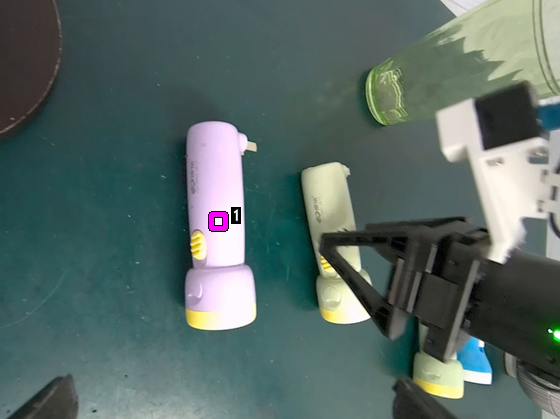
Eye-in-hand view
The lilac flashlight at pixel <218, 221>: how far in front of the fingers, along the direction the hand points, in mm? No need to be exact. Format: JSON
{"value_mm": 116}
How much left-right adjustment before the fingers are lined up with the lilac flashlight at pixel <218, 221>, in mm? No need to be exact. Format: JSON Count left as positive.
{"left_mm": 11}
